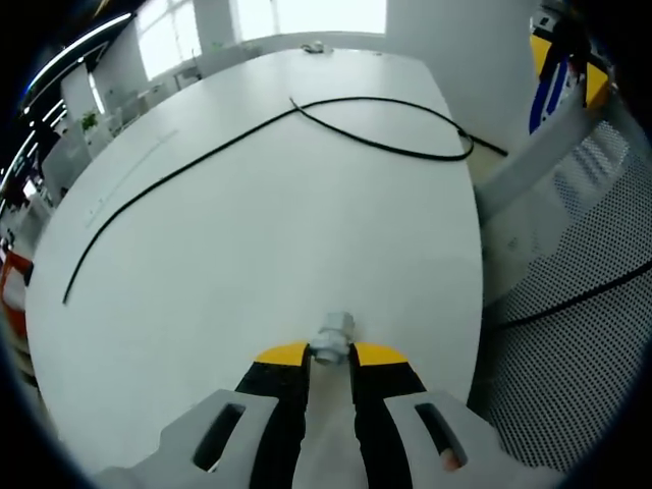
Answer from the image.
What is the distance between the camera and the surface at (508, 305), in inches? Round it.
5 inches
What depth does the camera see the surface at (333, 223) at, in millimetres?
185 millimetres
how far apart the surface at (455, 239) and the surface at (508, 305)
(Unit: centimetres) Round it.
8 centimetres
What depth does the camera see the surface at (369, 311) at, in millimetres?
143 millimetres
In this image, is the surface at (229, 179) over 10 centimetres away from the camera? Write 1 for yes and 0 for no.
1
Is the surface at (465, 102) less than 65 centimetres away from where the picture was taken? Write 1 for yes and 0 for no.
0
